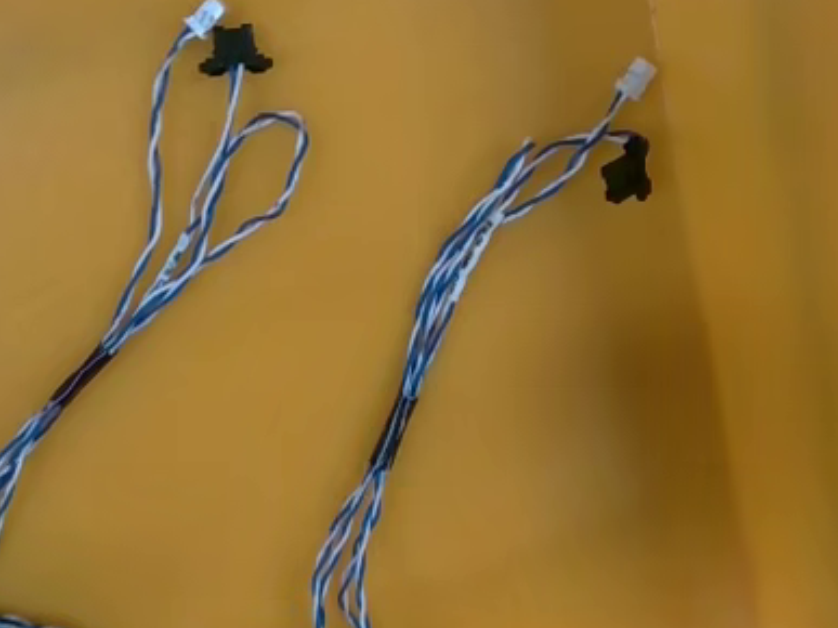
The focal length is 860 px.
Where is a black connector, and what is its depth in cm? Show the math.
Pixel: (631, 176)
Endpoints: (625, 146), (627, 198)
Apparent size = √((627 − 625)² + (198 − 146)²) = 52 px
Real size ≈ 1.1 cm
Depth = focal length × real size / apparent size = 860 × 1.1 / 52 = 18.2 cm
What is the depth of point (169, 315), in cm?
20.3
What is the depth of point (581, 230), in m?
0.20
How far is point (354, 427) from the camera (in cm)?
21.2
